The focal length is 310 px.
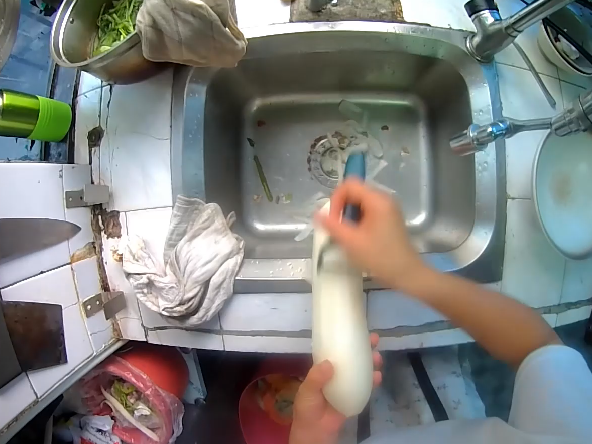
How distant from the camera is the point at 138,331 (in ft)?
1.569

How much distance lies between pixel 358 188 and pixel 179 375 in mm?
593

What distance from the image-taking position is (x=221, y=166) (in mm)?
597

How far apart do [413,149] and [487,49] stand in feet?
0.942

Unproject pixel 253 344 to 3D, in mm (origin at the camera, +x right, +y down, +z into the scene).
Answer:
(-71, 192, 462)

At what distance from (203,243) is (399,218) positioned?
0.909ft

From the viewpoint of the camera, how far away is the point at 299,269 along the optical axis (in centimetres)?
44.7

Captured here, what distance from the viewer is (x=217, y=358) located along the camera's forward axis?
0.851 meters

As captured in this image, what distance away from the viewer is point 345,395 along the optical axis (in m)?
0.282

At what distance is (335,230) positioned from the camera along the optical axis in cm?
31.8

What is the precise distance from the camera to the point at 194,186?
0.450m

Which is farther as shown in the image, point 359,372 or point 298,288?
point 298,288

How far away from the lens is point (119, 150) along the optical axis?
44.9 cm

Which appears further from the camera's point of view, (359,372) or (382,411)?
(382,411)

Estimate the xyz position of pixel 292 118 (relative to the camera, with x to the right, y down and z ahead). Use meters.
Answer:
(-0.011, -0.217, 0.626)

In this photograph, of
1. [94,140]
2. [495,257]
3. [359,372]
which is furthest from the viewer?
[94,140]

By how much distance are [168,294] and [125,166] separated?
0.742ft

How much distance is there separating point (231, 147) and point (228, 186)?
0.078 m

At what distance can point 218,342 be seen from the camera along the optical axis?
467 millimetres

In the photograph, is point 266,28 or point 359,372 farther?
point 266,28

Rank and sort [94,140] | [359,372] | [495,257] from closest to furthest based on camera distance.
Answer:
[359,372]
[495,257]
[94,140]

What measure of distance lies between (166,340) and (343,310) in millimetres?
328

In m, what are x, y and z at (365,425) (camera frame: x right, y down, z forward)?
(0.110, 0.343, 0.431)
